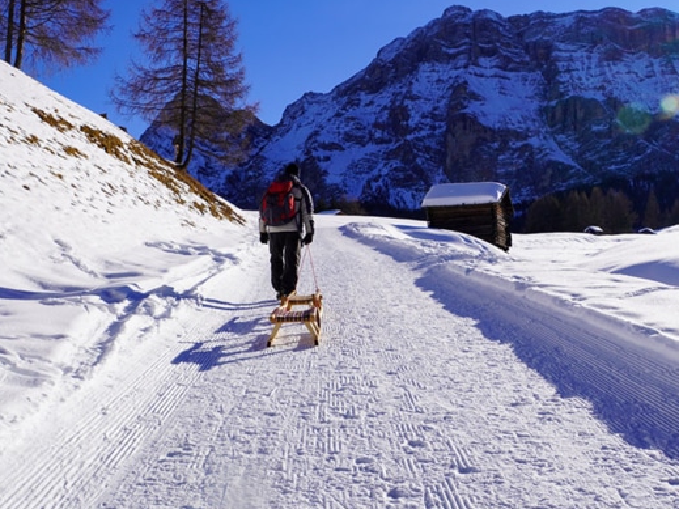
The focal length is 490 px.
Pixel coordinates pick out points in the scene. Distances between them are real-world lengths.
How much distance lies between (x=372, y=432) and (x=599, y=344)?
2535 mm

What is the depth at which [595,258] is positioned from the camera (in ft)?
34.7

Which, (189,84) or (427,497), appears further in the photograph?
(189,84)

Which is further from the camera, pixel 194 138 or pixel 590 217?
pixel 590 217

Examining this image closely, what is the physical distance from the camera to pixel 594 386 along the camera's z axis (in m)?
3.46

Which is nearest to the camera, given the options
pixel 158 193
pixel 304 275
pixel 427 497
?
pixel 427 497

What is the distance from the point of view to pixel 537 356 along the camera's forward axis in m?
4.21

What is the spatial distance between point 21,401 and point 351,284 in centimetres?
574

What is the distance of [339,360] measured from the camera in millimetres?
4375

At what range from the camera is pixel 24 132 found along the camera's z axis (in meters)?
10.6

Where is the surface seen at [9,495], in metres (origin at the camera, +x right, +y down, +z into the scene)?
(-1.56, 1.13, 2.45)

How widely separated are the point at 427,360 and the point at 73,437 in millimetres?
2634

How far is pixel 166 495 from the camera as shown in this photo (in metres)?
2.41

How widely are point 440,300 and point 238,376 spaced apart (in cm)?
361

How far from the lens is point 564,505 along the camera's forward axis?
216 cm

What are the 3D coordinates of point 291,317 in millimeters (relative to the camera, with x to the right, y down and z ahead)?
(-483, 621, 4985)

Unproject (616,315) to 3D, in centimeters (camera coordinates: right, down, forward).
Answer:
(270, 59, 472)

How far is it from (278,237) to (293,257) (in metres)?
0.33

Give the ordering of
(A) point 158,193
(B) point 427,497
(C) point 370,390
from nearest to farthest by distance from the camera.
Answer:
(B) point 427,497, (C) point 370,390, (A) point 158,193

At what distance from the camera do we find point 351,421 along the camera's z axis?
3.11 meters

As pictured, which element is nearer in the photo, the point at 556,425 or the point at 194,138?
the point at 556,425

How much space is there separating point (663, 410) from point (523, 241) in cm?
3375

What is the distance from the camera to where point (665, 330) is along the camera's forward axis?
4.14 metres
